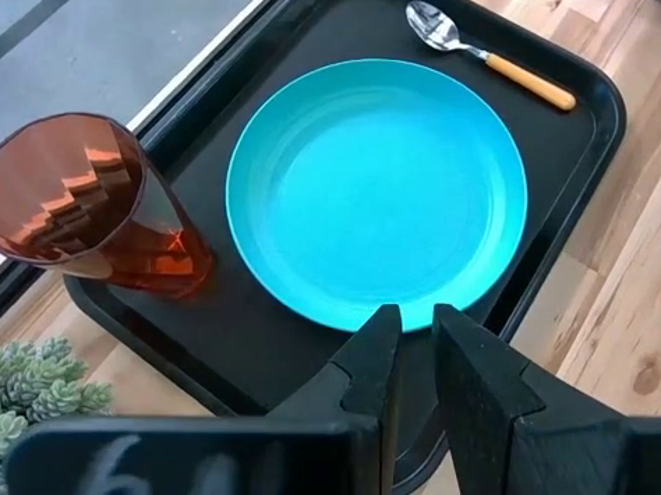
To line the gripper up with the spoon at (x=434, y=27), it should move 2 inches to the right and 4 inches up.
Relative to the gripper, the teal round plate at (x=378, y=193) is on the left.
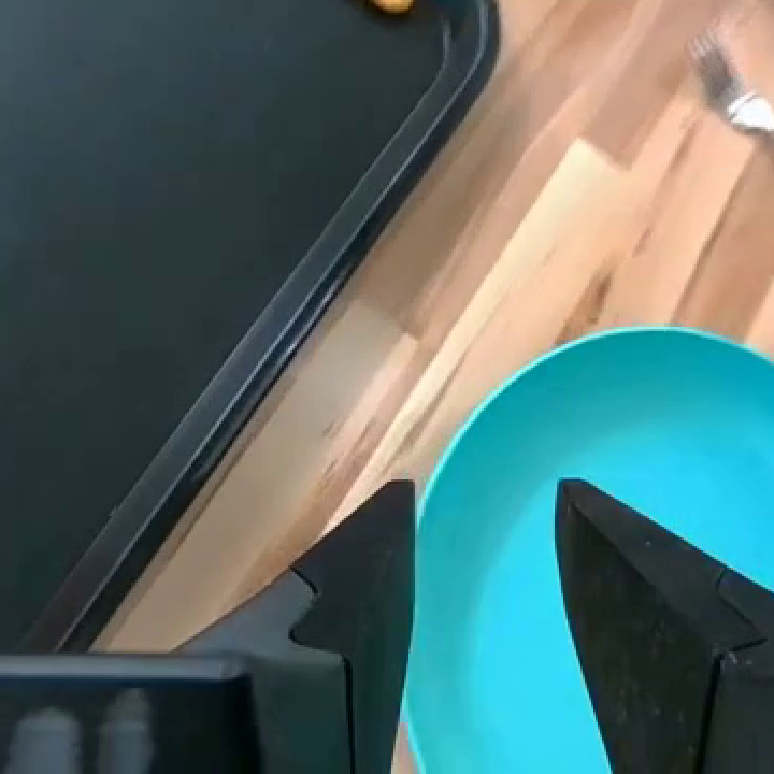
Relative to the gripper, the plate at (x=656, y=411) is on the right.
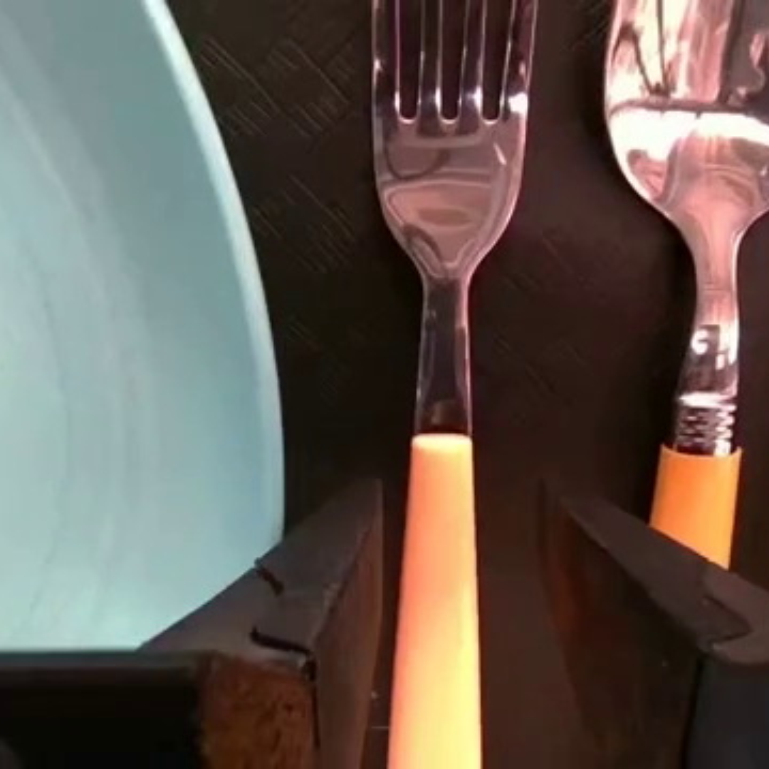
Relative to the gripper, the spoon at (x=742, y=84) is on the right.
